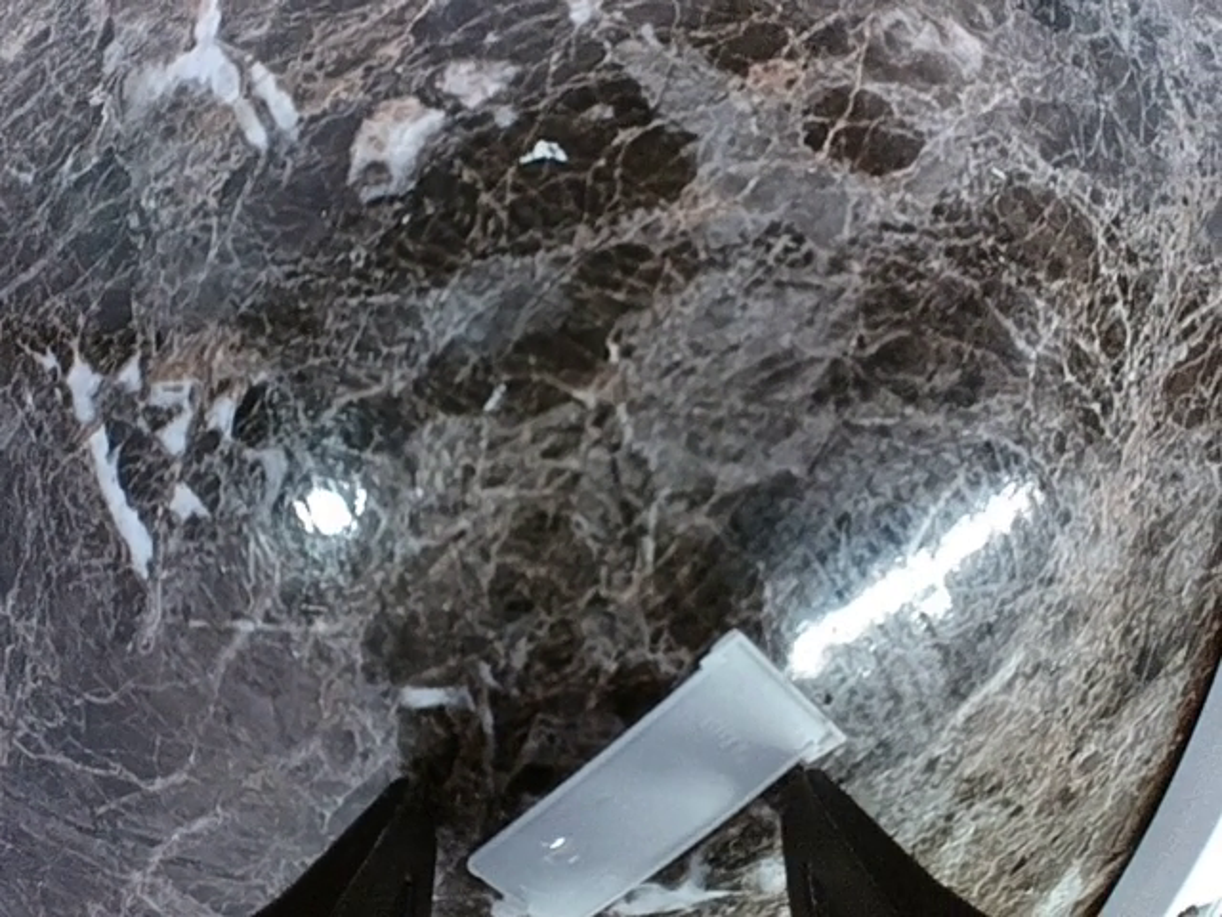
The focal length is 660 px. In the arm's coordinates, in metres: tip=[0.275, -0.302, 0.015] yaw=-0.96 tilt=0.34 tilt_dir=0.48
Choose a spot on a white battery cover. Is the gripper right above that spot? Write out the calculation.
White battery cover: pixel (655, 793)
Where the gripper would land: (609, 800)
Offset right in the picture ≈ 0.007 m
Offset up in the picture ≈ 0.001 m
Picture right, in the arm's axes = (cos(yaw), sin(yaw)) = (cos(-0.96), sin(-0.96)) = (0.574, -0.819)
Picture up, in the arm's axes = (-sin(yaw), cos(yaw)) = (0.819, 0.574)
Move = offset right * picture right + offset up * picture up = 0.007 * (0.574, -0.819) + 0.001 * (0.819, 0.574) = (0.005, -0.005) m
Target = tip + move = (0.275, -0.302) + (0.005, -0.005) = (0.280, -0.307) m
Distance to move = sqrt(0.005^2 + (-0.005)^2) = 0.007 m
Lined up (within 0.02 m)? 0.007 < 0.02, so yes
